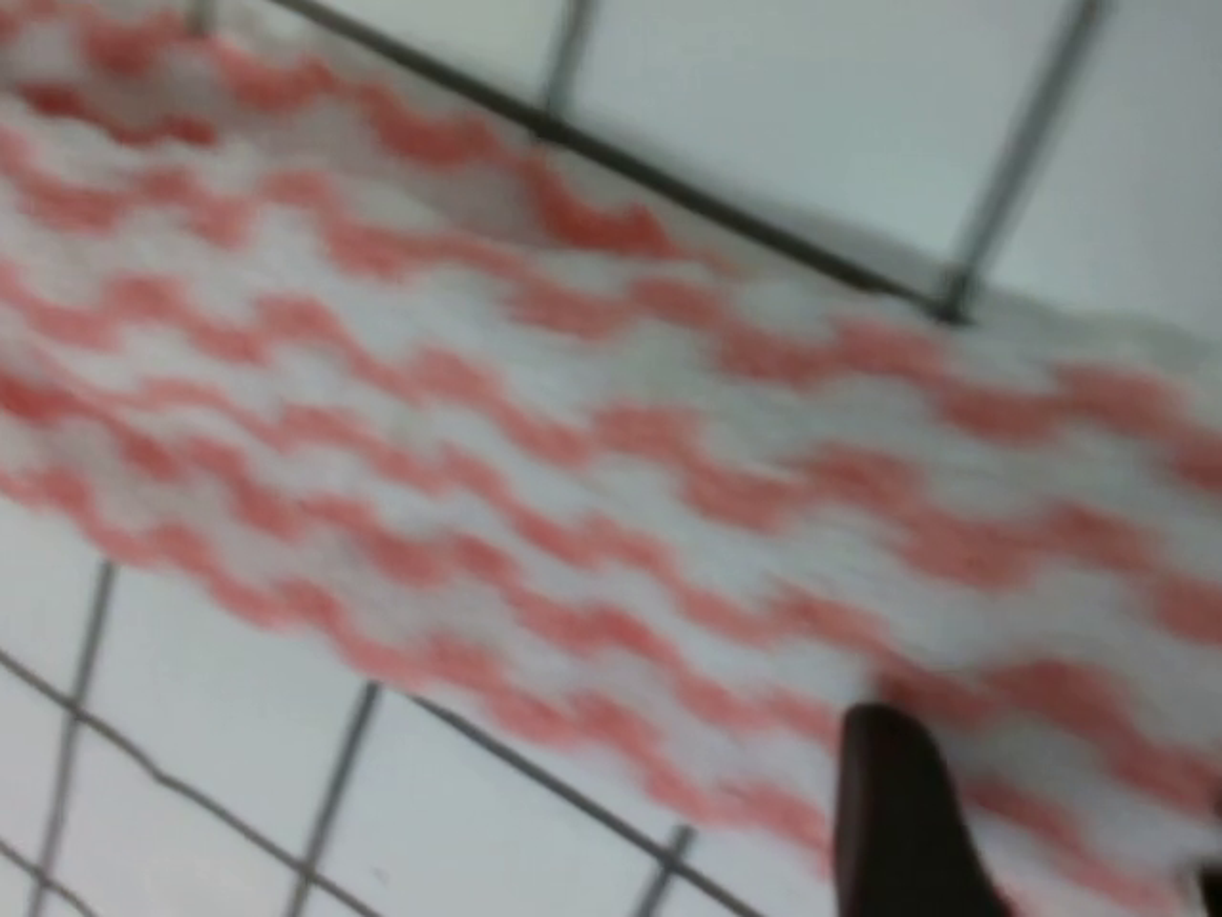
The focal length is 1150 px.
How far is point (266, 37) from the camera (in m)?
0.139
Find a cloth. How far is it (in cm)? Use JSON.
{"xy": [652, 505], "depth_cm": 12.6}
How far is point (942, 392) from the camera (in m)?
0.116
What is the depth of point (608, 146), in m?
0.128
